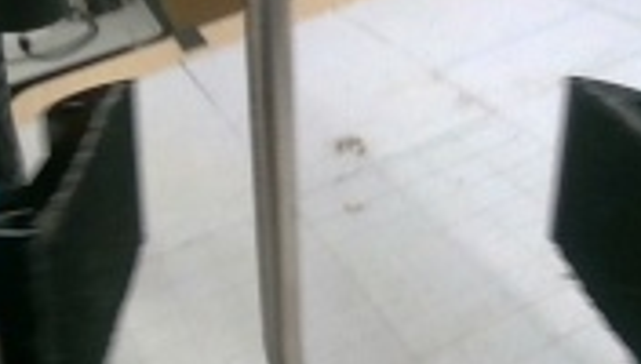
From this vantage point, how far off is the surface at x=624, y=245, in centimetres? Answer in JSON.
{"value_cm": 9.4}
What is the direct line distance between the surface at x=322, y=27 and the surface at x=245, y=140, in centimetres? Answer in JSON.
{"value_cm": 14.9}
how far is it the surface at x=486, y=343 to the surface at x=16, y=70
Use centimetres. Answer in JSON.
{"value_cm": 192.9}
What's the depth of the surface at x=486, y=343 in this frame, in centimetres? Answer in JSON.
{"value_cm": 30.9}
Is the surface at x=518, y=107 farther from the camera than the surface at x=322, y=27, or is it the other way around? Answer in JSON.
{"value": "surface at x=322, y=27"}
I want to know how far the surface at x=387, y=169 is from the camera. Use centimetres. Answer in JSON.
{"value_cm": 41.1}
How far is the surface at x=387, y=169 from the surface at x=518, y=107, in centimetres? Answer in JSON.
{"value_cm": 8.6}
